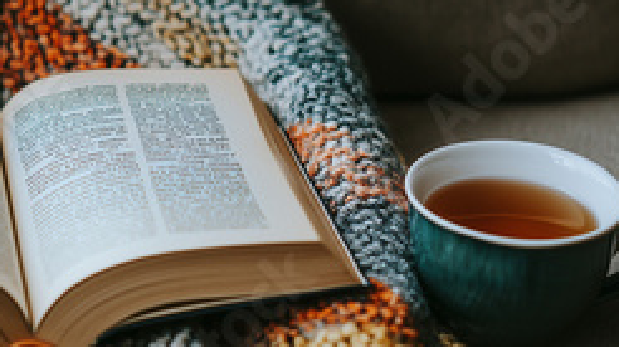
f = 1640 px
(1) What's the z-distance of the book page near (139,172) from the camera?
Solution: 30.6 inches
